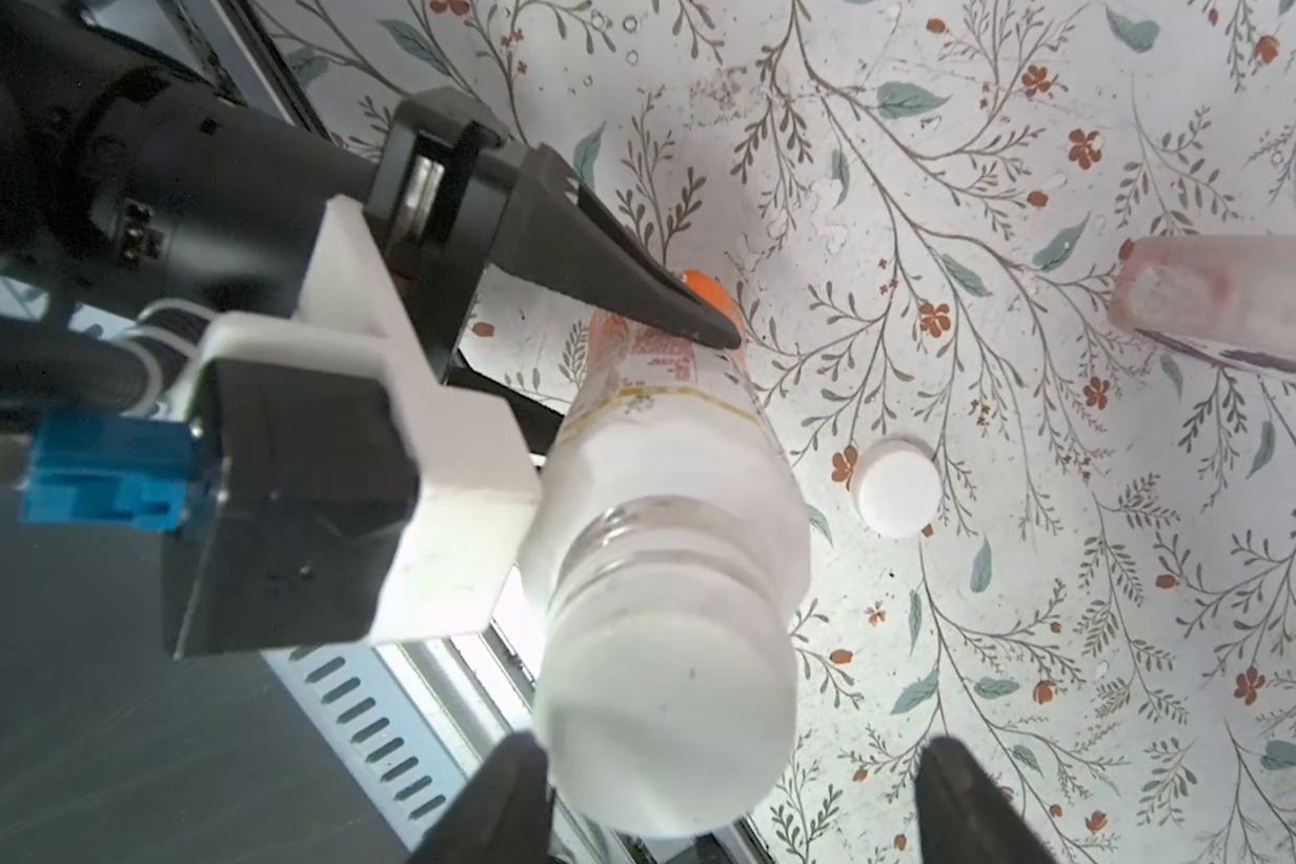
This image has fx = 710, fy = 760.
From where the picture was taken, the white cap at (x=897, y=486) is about 318 mm away.
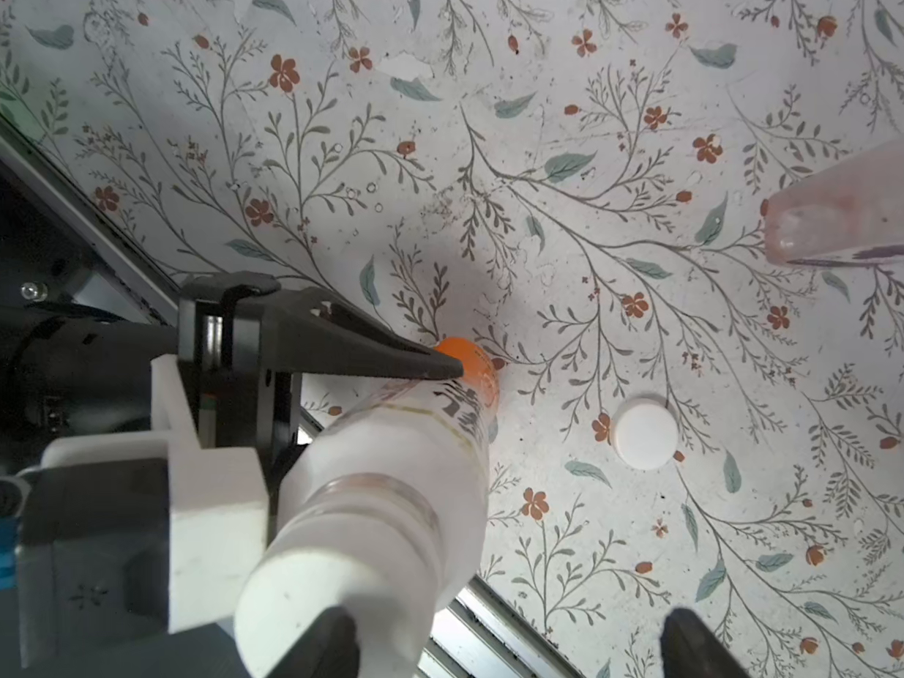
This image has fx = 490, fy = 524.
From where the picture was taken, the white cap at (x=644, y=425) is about 296 mm away.
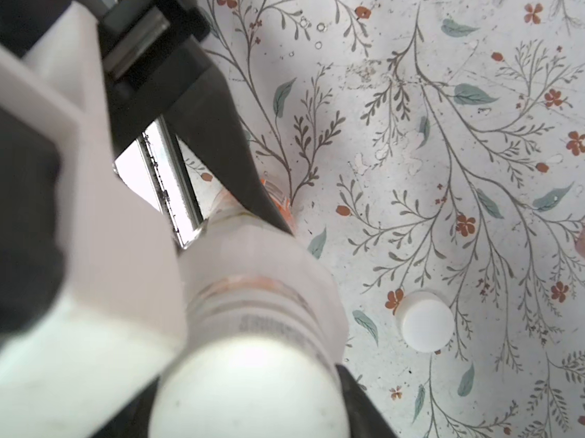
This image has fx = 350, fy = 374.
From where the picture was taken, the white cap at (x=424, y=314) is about 258 mm away.
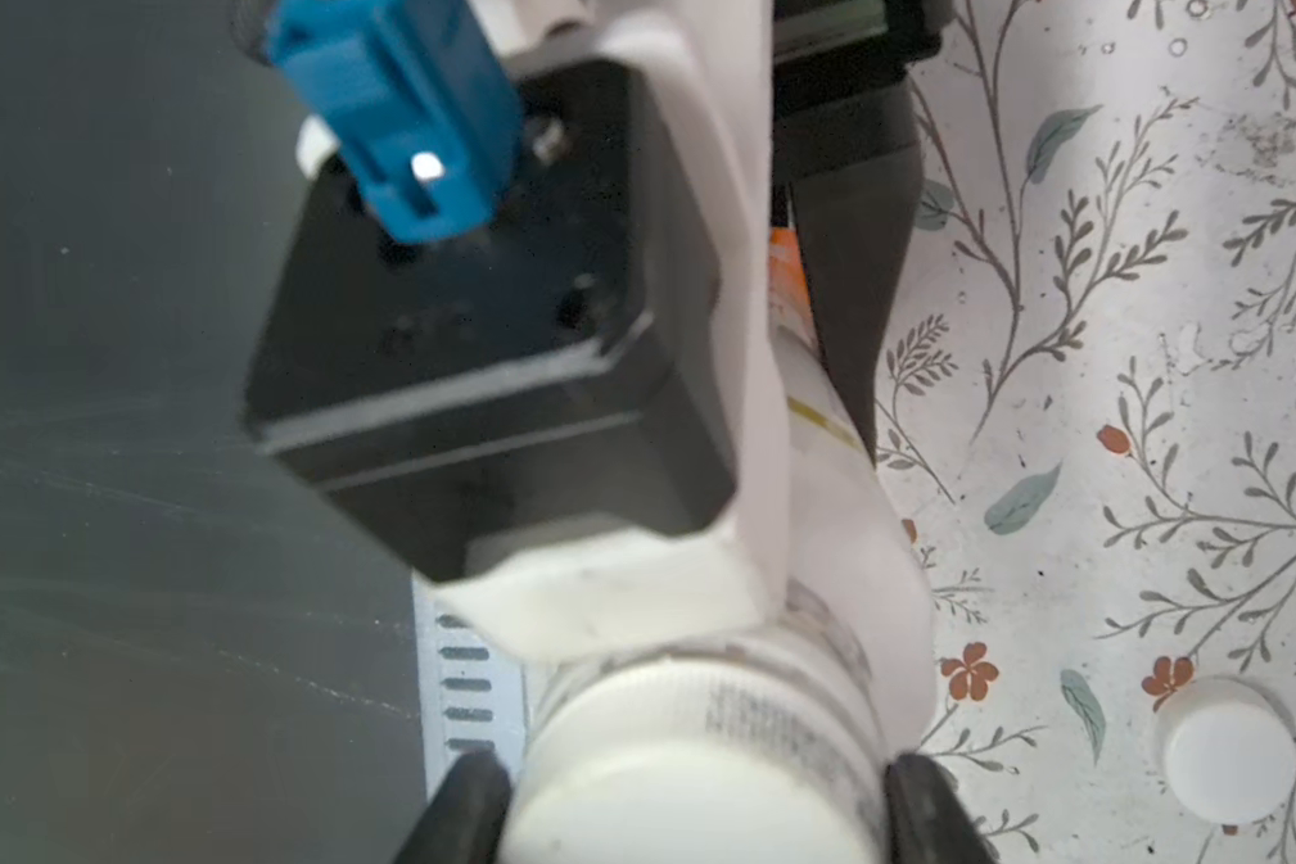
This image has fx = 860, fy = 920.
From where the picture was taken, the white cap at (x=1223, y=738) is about 269 mm away.
